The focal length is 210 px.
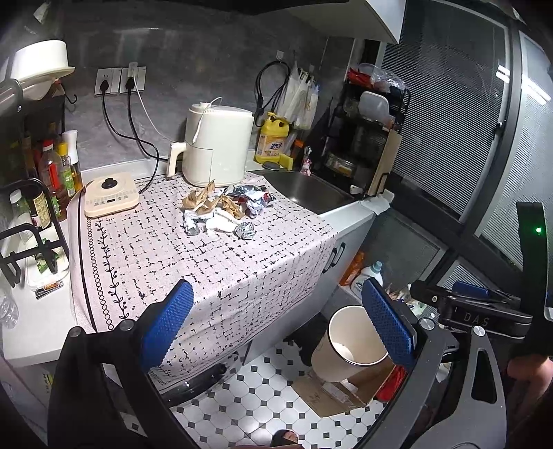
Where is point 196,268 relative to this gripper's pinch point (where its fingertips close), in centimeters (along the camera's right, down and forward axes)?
(-15.4, 5.7, 25.4)

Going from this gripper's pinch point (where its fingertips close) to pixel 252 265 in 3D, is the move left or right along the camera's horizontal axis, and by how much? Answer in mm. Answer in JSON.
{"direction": "left", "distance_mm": 47}

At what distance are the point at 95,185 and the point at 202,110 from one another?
0.409 meters

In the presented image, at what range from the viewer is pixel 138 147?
1.986 ft

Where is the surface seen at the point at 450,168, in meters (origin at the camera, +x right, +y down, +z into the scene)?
(0.833, -0.252, 0.737)

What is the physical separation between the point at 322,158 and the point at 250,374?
4.019ft

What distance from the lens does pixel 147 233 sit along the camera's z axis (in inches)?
16.74

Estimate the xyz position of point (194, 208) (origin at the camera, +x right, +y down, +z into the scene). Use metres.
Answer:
(-0.202, -0.032, 0.500)

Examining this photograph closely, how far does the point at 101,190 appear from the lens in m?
0.463

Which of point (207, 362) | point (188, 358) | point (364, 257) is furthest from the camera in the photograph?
point (364, 257)

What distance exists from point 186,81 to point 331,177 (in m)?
0.750

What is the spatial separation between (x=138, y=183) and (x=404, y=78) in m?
1.284

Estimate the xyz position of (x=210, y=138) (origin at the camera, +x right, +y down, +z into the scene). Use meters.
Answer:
(-0.189, -0.240, 0.564)

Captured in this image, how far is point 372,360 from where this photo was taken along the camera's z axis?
0.570 metres

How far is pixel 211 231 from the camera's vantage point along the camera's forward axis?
0.490m

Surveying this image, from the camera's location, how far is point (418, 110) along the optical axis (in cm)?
77.1

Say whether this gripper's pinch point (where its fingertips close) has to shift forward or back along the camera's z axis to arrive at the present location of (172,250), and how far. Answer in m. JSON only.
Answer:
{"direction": "forward", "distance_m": 0.275}

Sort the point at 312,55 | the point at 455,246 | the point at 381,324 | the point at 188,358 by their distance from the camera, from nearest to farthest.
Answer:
1. the point at 381,324
2. the point at 188,358
3. the point at 455,246
4. the point at 312,55

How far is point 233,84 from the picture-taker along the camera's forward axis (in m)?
0.710

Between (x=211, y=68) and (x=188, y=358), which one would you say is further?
(x=211, y=68)

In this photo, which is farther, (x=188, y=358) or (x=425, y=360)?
(x=188, y=358)

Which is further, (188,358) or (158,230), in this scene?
(158,230)

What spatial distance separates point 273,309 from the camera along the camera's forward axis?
1.871ft

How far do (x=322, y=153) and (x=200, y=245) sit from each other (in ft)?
2.717

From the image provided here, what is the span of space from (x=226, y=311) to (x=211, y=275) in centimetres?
8.9

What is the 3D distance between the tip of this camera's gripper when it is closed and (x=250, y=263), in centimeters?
31.1

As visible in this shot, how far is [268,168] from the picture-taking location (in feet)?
3.049
